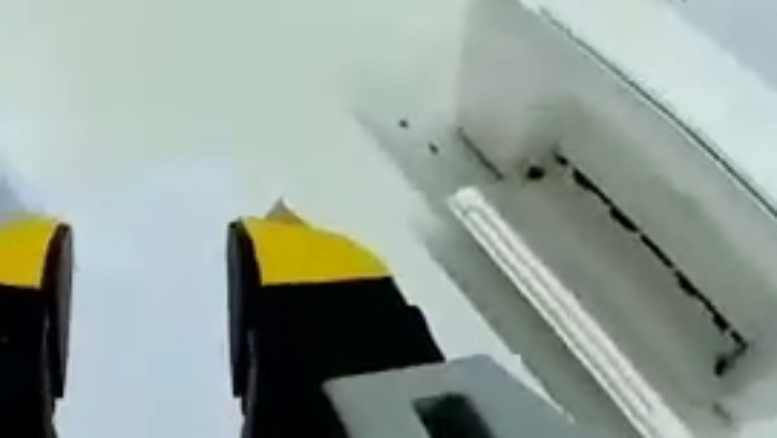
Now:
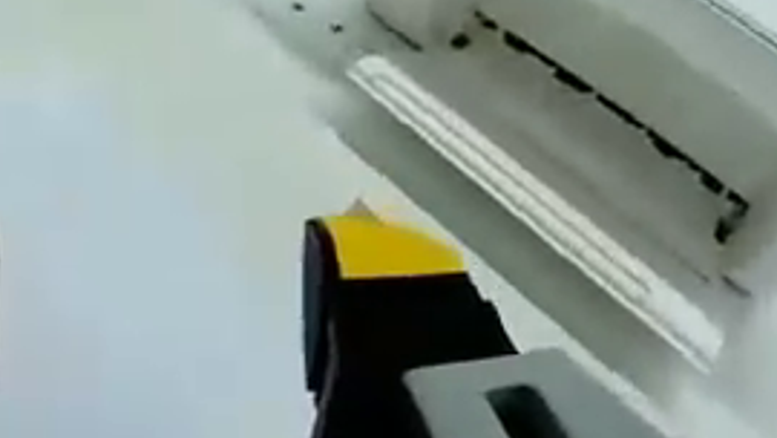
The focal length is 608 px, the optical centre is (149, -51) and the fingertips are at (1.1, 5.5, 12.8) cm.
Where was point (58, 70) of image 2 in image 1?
[184, 158]
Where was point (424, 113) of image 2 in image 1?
[505, 245]
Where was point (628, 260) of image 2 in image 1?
[639, 381]
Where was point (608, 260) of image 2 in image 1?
[624, 380]
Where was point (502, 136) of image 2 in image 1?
[561, 269]
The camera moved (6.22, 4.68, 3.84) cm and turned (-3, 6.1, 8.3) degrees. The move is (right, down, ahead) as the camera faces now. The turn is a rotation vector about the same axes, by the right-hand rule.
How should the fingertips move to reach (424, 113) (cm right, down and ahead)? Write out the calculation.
Same point in image 1: (505, 245)
Lens distortion: too large to triangulate
Depth ≈ 27.8 cm
Right of the camera ≈ 13.9 cm
Down from the camera ≈ 8.4 cm
Offset = (right, down, depth) - fingertips = (13.9, 8.4, 27.8) - (1.1, 5.5, 12.8) = (12.8, 2.9, 15.0) cm
If I closed now, would that point be between the fingertips? no
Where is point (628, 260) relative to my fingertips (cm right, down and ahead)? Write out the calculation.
Same point in image 1: (639, 381)
Lens distortion: too large to triangulate
Depth ≈ 18.7 cm
Right of the camera ≈ 22.3 cm
Down from the camera ≈ 14.5 cm
Offset = (right, down, depth) - fingertips = (22.3, 14.5, 18.7) - (1.1, 5.5, 12.8) = (21.2, 9.0, 5.9) cm
If I closed now, would that point be between the fingertips? no
